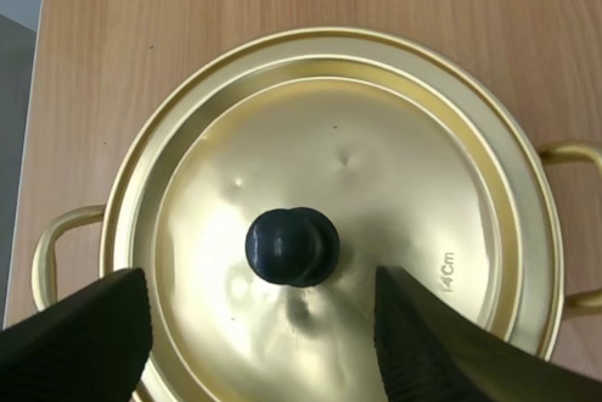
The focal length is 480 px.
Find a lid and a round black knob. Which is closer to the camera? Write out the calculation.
Lid: at (348, 124), depth ≈ 16.8 cm
Round black knob: at (292, 245), depth ≈ 13.6 cm
Comparison: 13.6 < 16.8
Closer to the camera: round black knob
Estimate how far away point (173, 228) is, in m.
0.18
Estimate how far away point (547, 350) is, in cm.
13.9
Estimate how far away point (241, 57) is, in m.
0.18
